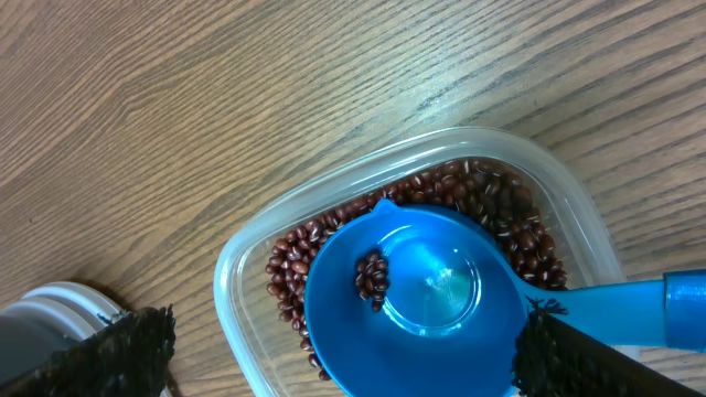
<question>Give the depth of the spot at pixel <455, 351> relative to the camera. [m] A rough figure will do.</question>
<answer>Its depth is about 0.16 m.</answer>
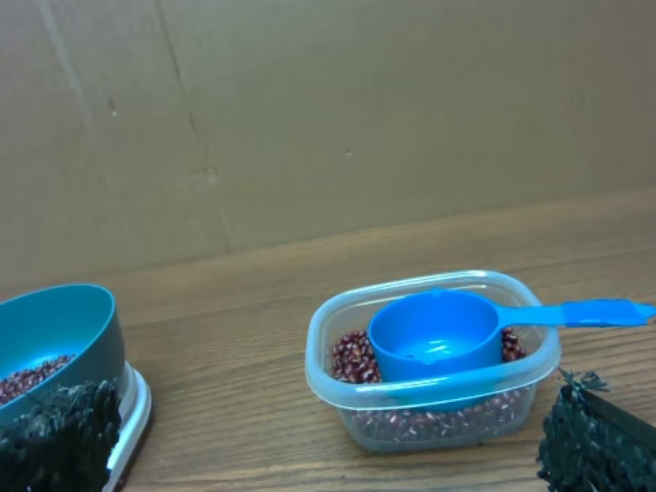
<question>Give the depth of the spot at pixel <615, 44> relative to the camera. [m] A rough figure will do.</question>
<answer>Its depth is about 0.53 m.</answer>
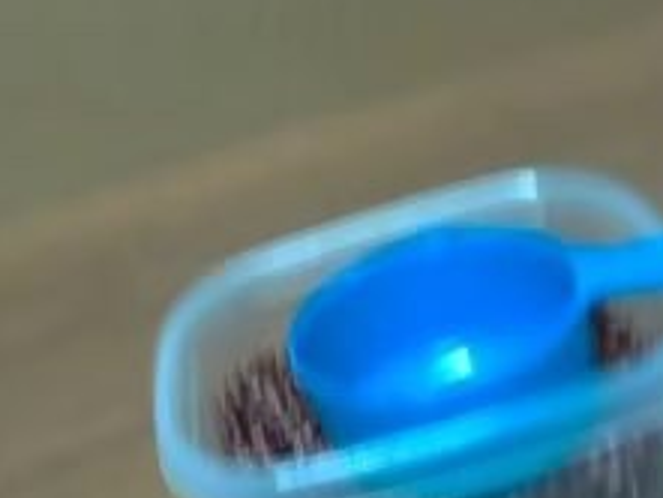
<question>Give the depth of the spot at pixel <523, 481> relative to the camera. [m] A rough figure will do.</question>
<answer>Its depth is about 0.27 m.</answer>
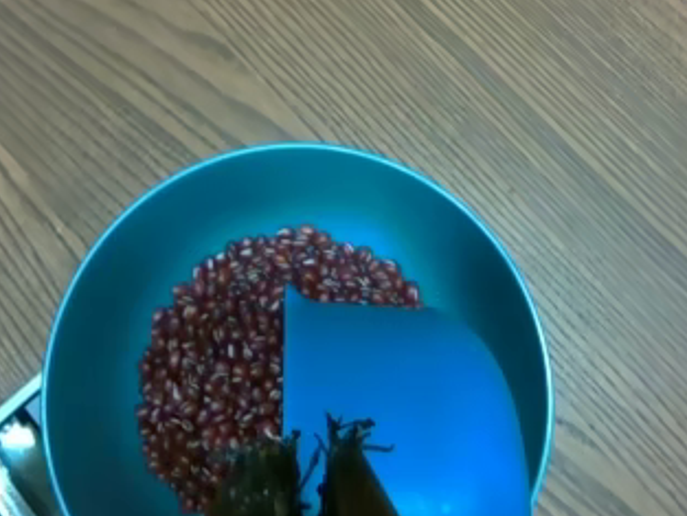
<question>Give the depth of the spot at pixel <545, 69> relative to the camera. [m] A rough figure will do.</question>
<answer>Its depth is about 0.36 m.</answer>
